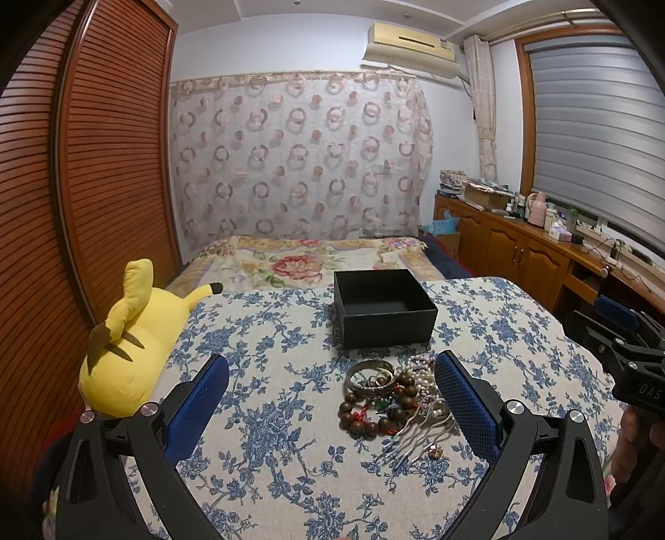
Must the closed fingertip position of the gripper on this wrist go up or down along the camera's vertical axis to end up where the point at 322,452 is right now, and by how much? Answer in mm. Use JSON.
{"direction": "down", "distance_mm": 126}

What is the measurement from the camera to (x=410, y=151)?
1979 mm

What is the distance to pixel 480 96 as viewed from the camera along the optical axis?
60.70 inches

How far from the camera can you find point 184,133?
164.0 cm

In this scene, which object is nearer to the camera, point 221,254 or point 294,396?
point 294,396

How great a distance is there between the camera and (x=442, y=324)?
0.38m

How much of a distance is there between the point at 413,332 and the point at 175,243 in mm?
1313

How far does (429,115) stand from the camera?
1.85 meters

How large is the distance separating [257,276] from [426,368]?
968mm

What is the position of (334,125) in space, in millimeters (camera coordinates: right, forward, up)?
(15, 1846, 1316)

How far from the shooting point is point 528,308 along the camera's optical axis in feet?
1.34

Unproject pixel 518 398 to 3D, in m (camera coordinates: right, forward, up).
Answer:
(0.233, 0.235, -0.146)

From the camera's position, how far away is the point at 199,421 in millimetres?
74

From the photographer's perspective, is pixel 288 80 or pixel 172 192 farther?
pixel 172 192

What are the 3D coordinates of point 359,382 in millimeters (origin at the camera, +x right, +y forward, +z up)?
(32, 284, -117)

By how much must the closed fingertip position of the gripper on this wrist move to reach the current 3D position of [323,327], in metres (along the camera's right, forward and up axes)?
(-0.014, 0.250, -0.032)

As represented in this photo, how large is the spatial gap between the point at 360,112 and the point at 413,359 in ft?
7.08

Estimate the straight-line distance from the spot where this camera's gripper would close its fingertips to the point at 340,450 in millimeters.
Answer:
146

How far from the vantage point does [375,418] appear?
23.9cm

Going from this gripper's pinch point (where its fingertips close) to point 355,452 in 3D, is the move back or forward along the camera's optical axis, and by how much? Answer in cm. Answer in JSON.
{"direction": "forward", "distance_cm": 7.4}

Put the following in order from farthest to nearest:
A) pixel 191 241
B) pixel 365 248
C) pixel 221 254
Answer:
pixel 191 241, pixel 365 248, pixel 221 254

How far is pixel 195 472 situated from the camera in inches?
6.56

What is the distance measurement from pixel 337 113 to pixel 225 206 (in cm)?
124.4

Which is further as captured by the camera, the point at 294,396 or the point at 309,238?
the point at 309,238

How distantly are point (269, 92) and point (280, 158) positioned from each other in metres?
0.62

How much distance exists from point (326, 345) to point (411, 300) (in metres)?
0.16

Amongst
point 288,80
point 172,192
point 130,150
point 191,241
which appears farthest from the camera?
point 191,241
